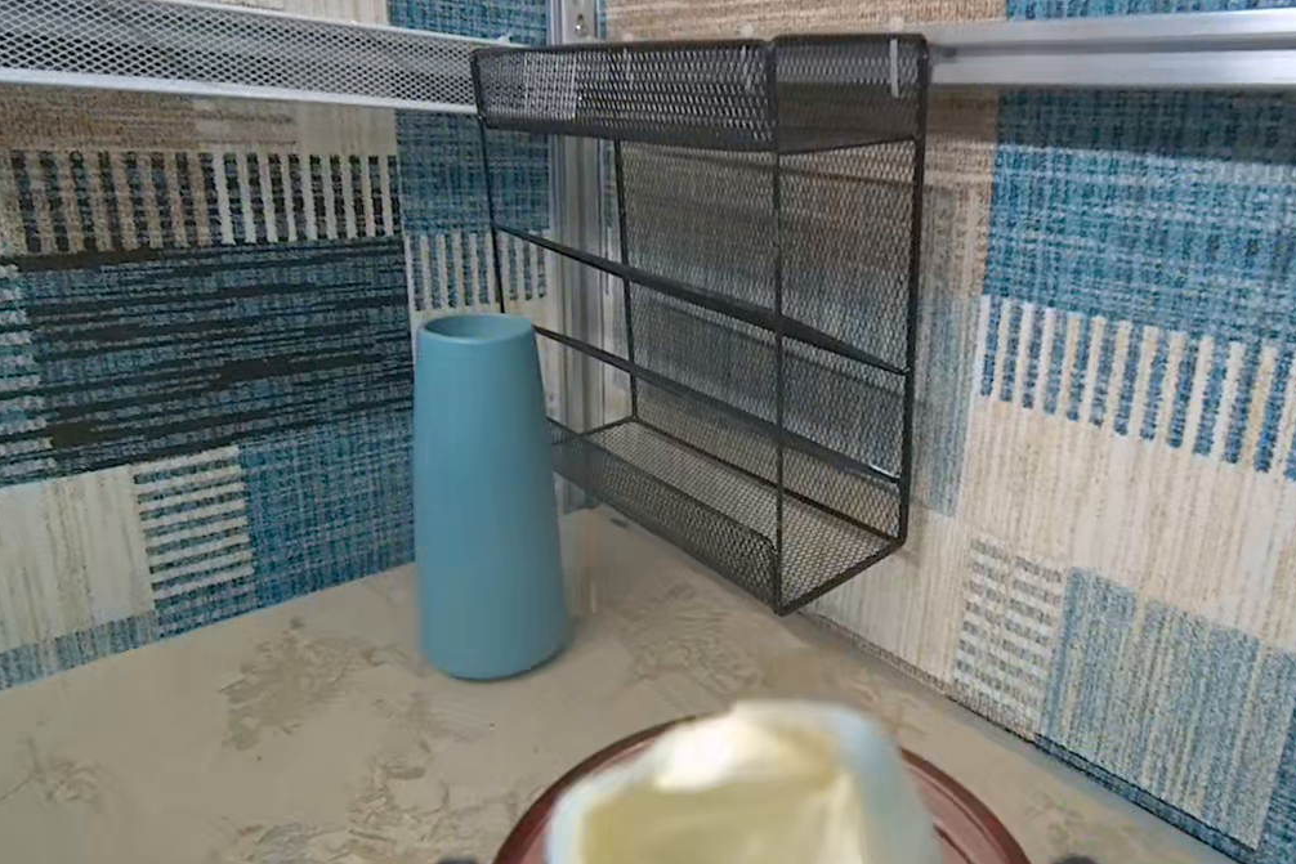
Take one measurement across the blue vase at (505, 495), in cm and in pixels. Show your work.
Physical span ≈ 8.7 cm
Edges: (414, 501), (556, 492)
Span in the image = sqrt((556 - 414)^2 + (501 - 492)^2) = 142 px
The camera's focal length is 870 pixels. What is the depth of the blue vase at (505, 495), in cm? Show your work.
Depth = focal length * physical span / span in the image = 870 * 8.7 / 142 = 53.3 cm
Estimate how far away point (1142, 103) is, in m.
0.458
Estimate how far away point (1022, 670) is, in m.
0.568
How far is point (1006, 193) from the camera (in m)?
0.524
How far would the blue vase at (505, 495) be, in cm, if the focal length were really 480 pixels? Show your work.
Depth = focal length * physical span / span in the image = 480 * 8.7 / 142 = 29.4 cm
